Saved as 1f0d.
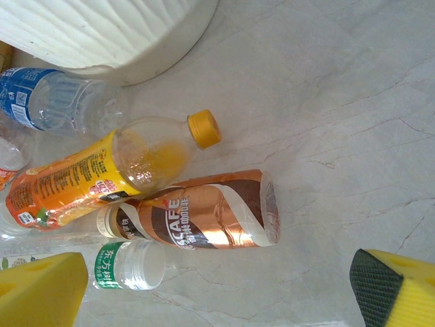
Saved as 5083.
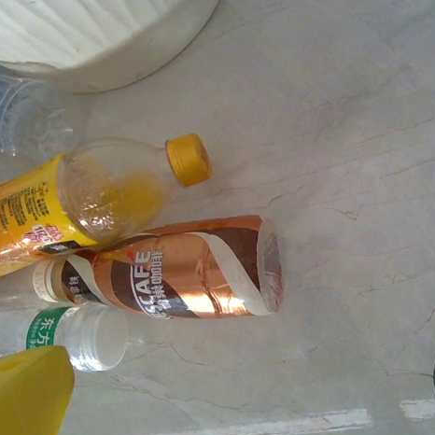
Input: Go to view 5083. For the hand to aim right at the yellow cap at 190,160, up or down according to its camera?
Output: up
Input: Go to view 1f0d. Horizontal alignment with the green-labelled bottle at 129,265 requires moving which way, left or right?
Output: left
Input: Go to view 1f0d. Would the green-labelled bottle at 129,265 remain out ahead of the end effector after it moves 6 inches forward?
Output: no
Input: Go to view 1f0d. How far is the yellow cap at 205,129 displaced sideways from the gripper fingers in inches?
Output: left by 0.4 inches
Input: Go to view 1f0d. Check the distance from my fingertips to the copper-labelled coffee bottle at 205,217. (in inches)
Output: around 3.7 inches
